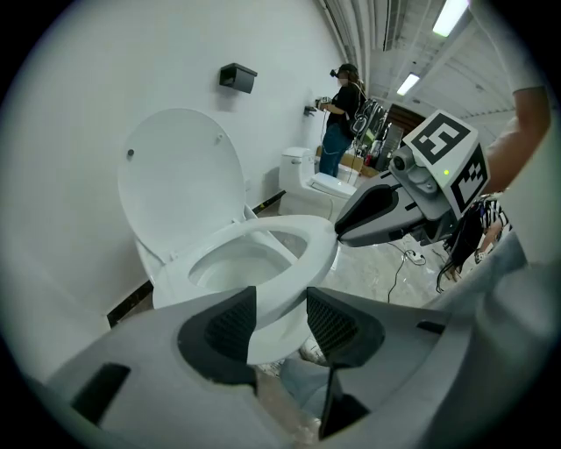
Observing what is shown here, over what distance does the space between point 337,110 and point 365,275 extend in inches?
57.37

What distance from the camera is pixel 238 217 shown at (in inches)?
19.74

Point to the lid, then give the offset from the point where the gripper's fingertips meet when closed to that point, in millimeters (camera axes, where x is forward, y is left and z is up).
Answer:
(180,175), offset (196, 279, 185)

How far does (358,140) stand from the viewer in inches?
42.09

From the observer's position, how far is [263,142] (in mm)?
955

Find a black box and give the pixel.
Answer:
(237, 76)

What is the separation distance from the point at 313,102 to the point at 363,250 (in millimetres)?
1779

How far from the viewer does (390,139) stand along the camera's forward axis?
10.093 feet

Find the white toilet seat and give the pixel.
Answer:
[302, 242]

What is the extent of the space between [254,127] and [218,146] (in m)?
0.625

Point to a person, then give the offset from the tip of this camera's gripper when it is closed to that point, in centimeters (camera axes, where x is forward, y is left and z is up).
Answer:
[337, 113], offset (86.2, -55.1, 108.6)

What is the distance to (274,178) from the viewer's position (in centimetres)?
135.3

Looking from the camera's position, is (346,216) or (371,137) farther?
(371,137)

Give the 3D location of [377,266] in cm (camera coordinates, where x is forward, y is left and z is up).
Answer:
(94.9, -84.4, -36.6)

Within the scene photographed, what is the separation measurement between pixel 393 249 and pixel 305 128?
1720mm

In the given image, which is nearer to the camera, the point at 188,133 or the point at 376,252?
the point at 188,133

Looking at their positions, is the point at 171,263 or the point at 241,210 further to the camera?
the point at 241,210

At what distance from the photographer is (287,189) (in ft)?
3.794

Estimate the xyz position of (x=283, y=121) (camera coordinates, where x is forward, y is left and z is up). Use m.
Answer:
(1.023, -0.047, 0.920)

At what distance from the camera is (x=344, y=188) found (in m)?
0.990

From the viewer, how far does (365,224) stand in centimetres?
14.0
